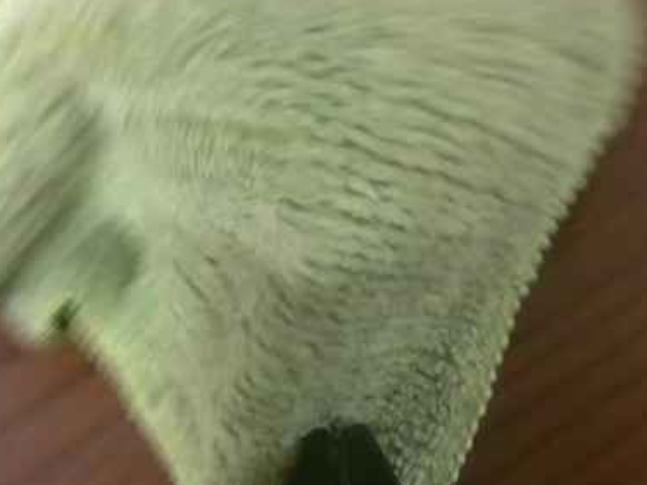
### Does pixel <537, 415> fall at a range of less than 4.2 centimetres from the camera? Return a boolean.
False

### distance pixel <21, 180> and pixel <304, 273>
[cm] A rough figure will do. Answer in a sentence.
The actual distance between pixel <21, 180> and pixel <304, 273> is close to 7 centimetres.

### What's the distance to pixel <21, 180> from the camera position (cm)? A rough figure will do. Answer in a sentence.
Looking through the camera, pixel <21, 180> is about 13 centimetres away.

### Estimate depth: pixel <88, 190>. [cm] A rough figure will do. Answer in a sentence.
The z-distance from the camera to pixel <88, 190> is 13 centimetres.

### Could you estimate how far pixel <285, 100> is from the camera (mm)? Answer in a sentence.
The z-distance from the camera to pixel <285, 100> is 111 millimetres.

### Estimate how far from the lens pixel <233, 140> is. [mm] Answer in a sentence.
Pixel <233, 140> has a depth from the camera of 113 millimetres.

